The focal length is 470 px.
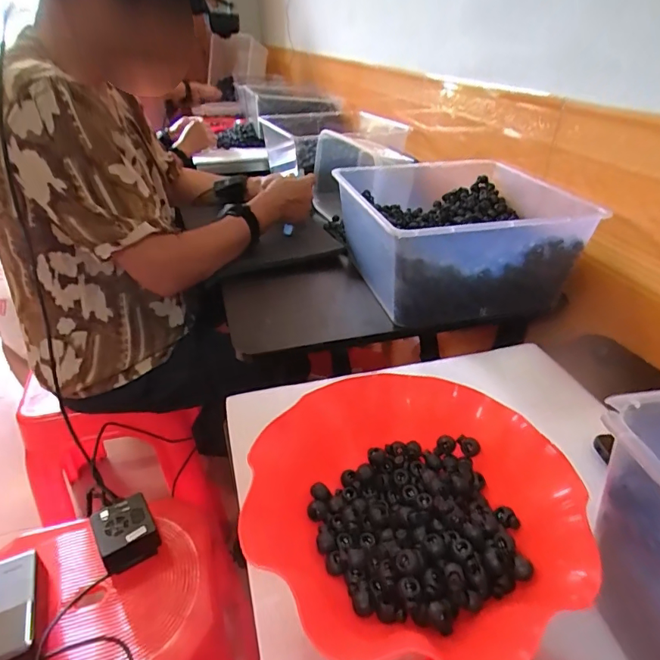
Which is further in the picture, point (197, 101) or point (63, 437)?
point (197, 101)

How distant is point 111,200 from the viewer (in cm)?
67.0

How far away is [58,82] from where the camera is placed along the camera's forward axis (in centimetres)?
61.9

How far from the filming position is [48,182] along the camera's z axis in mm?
642

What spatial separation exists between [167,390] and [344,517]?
622 millimetres

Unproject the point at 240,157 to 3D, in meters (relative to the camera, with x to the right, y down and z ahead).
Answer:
(-0.275, -0.528, 1.425)

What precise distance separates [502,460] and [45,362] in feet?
2.583

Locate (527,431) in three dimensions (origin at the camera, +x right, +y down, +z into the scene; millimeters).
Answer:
(156, 81, 369)

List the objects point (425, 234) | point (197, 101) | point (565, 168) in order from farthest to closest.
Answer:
point (197, 101) > point (565, 168) > point (425, 234)

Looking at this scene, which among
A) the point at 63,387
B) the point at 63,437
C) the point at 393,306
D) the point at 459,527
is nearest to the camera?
the point at 459,527

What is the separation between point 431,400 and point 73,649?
0.504 metres

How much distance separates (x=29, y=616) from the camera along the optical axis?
0.561 metres

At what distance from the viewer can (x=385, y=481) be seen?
0.385m

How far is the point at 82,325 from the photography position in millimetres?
806

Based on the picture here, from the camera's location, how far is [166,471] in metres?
0.976

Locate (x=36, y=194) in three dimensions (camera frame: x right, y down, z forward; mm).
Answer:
(-415, -191, 658)

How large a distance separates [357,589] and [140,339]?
65.3 cm

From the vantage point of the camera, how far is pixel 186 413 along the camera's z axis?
950mm

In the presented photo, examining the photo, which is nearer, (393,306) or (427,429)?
(427,429)

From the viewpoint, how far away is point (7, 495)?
1.590 metres

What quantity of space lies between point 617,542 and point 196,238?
2.178 ft

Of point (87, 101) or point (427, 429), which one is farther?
point (87, 101)

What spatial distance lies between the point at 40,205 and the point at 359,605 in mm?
669
